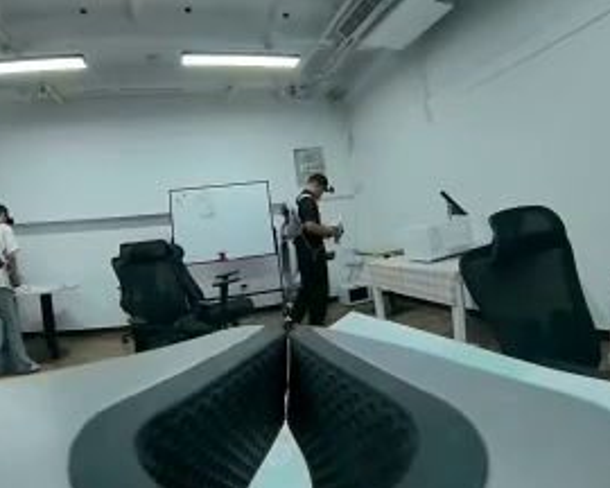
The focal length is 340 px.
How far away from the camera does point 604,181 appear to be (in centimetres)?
179.2

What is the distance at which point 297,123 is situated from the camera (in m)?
4.61

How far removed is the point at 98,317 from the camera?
12.756ft

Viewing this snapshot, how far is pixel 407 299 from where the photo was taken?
413.4 centimetres

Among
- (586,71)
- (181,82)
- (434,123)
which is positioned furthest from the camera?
(181,82)

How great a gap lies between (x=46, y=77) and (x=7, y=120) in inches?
34.20

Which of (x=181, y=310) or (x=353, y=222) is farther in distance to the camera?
(x=353, y=222)

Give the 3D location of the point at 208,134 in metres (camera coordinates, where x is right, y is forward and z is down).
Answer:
(-1.279, 4.226, -1.417)

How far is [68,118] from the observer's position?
11.864 ft

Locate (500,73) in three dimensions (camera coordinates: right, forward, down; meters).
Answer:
(1.626, 2.330, -1.323)

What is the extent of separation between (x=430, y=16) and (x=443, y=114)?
3.113 feet

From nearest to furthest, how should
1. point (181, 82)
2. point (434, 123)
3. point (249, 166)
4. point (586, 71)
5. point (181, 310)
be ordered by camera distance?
1. point (586, 71)
2. point (181, 310)
3. point (434, 123)
4. point (181, 82)
5. point (249, 166)

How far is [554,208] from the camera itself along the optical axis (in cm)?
218.3

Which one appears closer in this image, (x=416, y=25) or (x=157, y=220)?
(x=416, y=25)

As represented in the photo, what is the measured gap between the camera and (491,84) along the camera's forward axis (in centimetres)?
244.7

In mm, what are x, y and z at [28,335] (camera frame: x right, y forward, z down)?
(-3385, 3606, 1299)

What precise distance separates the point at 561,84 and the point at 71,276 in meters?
5.25

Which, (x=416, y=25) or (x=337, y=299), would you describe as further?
(x=337, y=299)

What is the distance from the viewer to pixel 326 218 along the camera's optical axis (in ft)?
15.78

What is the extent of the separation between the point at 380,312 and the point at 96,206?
3478 millimetres

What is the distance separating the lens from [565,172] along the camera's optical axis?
6.689 ft

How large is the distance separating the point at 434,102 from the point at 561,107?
53.84 inches

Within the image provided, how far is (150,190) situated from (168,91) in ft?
4.44
